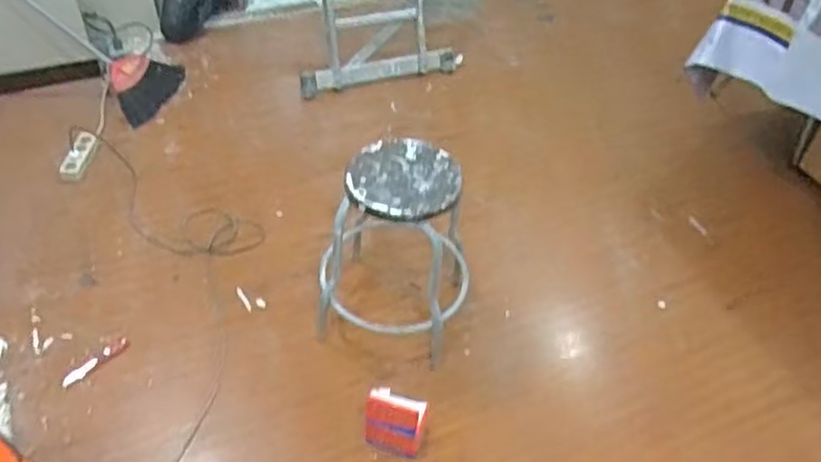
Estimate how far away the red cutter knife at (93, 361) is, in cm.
173.6
